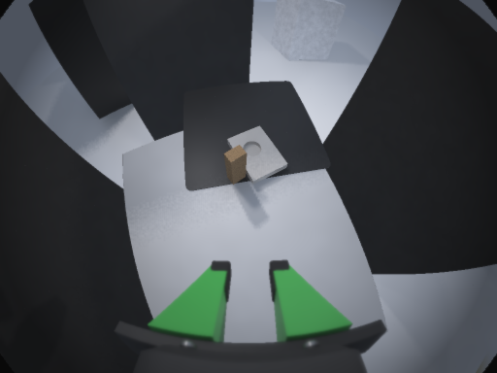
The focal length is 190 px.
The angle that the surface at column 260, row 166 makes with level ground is 0°.
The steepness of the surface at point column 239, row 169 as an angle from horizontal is 90°.
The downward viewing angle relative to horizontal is 68°.
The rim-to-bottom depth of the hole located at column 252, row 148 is 1.3 cm.
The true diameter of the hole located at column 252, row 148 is 4.7 cm.
